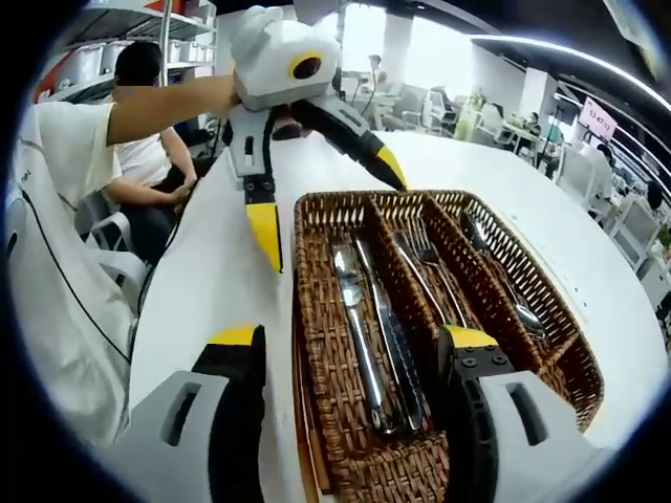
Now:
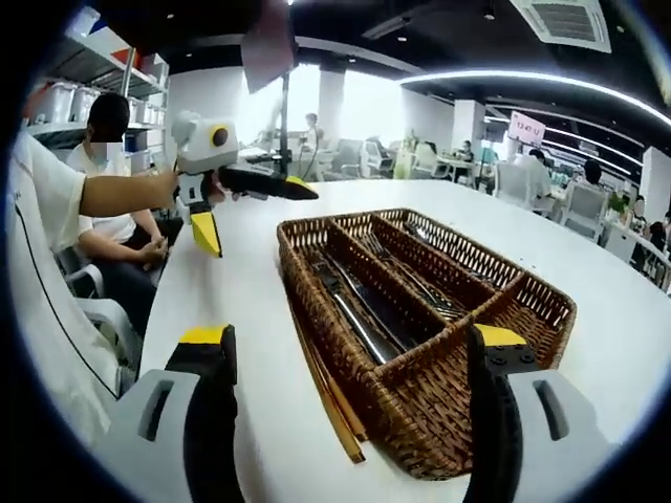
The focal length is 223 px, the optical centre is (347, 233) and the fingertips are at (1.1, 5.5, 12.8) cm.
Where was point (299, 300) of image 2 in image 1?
[304, 311]
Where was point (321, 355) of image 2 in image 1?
[310, 398]
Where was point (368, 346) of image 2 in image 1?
[369, 398]
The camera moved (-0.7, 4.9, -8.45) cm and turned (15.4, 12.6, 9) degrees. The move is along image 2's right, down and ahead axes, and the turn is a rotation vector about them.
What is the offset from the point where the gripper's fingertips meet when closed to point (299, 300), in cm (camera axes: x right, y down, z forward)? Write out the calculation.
Same point in image 1: (304, 311)
Lens distortion: small
Corrected for the turn = (304, 311) rotated by (-15.4, -12.6, -9) degrees = (260, 408)
Disparity in y = 408 − 300 = 108 px
Pixels from centre = 408 − 233 = 175 px
Depth = (focal length × move down − pixels from centre × move ahead) / disparity = (223 × 4.9 − 175 × (-8.45)) / 108 = (1092.7 − (-1478.75)) / 108 = 2571.45 / 108 = 23.8 cm
Right of the camera ≈ -5.4 cm
Down from the camera ≈ 7.5 cm
From the fingertips = (right, down, depth) − fingertips = (-5.4, 7.5, 23.8) − (1.1, 5.5, 12.8) = (-6.5, 2.0, 11.0) cm
Would the fingertips close on that exact spot? no
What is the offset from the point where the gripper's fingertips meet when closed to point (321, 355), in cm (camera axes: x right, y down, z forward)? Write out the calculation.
Same point in image 1: (310, 398)
Lens distortion: too large to triangulate
Depth ≈ 17.1 cm
Right of the camera ≈ -2.3 cm
Down from the camera ≈ 10.6 cm
From the fingertips = (right, down, depth) − fingertips = (-2.3, 10.6, 17.1) − (1.1, 5.5, 12.8) = (-3.4, 5.1, 4.3) cm
Would the fingertips close on that exact spot? no
